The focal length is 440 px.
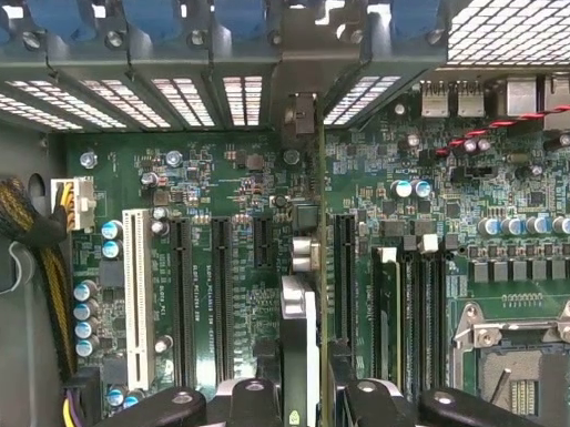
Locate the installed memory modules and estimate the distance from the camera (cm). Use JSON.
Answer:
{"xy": [388, 304], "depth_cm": 21.8}

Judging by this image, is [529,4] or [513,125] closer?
[529,4]

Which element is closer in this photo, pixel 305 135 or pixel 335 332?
pixel 305 135

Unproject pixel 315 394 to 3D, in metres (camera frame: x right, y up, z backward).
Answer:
(0.011, -0.063, -0.153)

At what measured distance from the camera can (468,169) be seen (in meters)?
0.22

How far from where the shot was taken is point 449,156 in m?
0.23

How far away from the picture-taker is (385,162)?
22.4 cm

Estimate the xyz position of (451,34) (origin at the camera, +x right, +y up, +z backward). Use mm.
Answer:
(58, 62, -151)

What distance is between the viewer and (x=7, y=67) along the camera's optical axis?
107 mm

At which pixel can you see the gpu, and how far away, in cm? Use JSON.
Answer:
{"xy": [299, 327], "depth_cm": 15.2}

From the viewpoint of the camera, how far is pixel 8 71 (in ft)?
0.36

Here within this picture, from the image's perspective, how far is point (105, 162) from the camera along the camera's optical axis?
0.700ft

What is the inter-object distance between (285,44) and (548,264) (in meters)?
0.19

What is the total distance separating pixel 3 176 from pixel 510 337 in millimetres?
249

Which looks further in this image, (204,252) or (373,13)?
(204,252)

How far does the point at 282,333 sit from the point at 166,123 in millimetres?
106

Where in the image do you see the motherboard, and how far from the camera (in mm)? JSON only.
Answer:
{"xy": [246, 171], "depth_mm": 219}

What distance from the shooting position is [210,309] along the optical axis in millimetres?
219

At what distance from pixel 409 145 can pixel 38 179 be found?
177 millimetres

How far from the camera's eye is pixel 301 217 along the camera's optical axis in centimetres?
16.1
